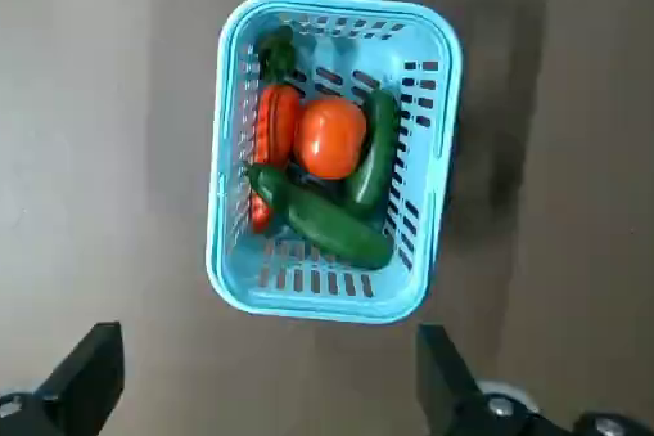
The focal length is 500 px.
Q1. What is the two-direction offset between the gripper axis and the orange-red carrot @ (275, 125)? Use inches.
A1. Left by 0.8 in, up by 1.6 in

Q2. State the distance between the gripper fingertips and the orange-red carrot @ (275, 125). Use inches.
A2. Approx. 15.0 in

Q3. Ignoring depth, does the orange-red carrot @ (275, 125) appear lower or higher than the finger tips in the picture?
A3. Higher

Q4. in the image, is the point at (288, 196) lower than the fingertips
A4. No

